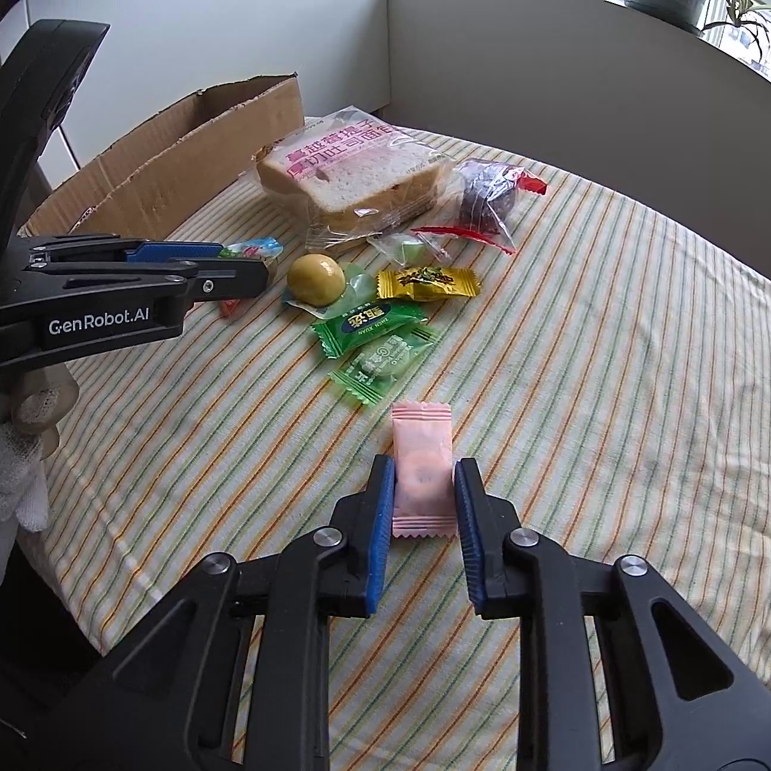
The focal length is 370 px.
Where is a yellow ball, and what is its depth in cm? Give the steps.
Pixel: (314, 279)
Opposite edges: (297, 299), (335, 261)
Span in the image = sqrt((335 - 297)^2 + (299 - 261)^2) = 54 px
True span: about 2.5 cm
Distance = focal length * true span / span in the image = 370 * 2.5 / 54 = 17.1 cm
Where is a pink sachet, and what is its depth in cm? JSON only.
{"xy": [423, 509], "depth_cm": 11.4}
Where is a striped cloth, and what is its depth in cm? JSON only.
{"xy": [656, 402], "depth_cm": 14.4}
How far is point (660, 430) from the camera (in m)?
0.14
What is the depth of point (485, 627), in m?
0.10
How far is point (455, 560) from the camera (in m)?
0.11
